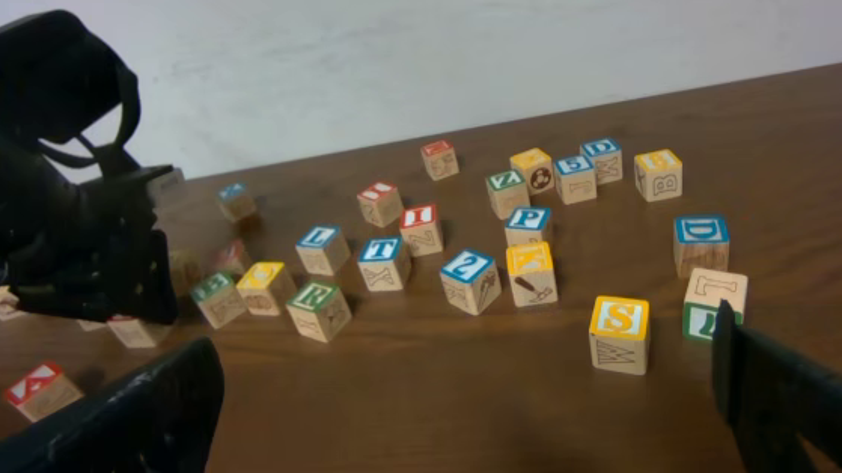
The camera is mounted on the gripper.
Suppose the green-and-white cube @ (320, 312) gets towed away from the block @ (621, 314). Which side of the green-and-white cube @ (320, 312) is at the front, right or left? left
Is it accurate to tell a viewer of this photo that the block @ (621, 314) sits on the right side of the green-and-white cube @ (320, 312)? yes
